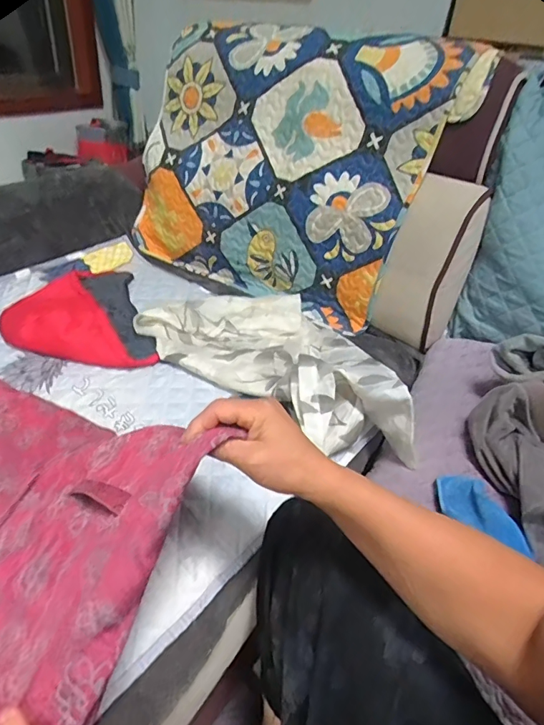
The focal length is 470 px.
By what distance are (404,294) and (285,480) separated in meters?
0.715

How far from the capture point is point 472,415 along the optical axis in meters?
0.728

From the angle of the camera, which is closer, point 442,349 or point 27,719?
point 27,719

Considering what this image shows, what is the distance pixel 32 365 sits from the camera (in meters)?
0.819

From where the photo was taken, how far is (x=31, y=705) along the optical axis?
372 millimetres

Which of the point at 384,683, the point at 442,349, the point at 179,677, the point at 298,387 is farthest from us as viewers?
the point at 442,349

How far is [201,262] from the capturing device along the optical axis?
3.984 ft

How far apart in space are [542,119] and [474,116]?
0.154 m

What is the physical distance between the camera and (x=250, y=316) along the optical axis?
0.923 meters

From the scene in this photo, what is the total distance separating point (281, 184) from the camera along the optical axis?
104.2 centimetres

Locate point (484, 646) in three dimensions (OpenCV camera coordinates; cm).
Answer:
(16.7, 22.4, 37.0)

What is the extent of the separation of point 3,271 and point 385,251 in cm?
81.6

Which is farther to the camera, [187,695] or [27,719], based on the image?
[187,695]

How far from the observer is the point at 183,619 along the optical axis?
49.8cm

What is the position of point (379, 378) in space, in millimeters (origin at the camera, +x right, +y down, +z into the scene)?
(158, 24, 692)

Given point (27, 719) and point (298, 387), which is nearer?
point (27, 719)

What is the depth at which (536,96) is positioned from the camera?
3.235 feet

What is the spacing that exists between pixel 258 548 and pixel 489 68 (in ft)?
3.192

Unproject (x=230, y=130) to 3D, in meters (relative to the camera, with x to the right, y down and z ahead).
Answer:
(-0.100, -0.554, 1.121)

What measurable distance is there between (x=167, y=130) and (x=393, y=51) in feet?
1.928

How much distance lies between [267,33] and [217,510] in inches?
43.31

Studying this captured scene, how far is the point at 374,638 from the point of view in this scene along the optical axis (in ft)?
1.464

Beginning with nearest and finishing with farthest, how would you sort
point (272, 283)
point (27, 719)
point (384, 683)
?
point (27, 719)
point (384, 683)
point (272, 283)
